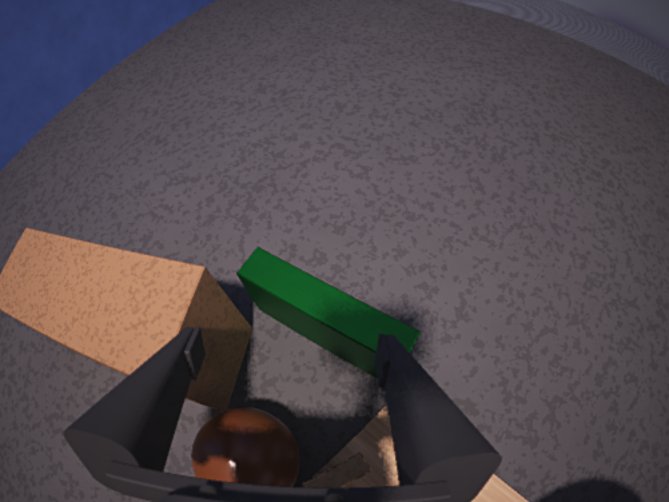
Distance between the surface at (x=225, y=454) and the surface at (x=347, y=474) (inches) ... 2.2
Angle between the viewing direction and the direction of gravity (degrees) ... 32
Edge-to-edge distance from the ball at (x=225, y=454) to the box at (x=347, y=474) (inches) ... 0.3
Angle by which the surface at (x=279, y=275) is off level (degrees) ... 0
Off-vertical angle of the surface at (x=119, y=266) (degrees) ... 90
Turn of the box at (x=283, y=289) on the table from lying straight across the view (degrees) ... 31
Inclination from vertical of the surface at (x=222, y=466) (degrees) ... 80
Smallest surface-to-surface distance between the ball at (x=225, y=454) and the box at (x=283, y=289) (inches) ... 2.0
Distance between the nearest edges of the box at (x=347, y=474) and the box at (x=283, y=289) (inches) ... 1.7
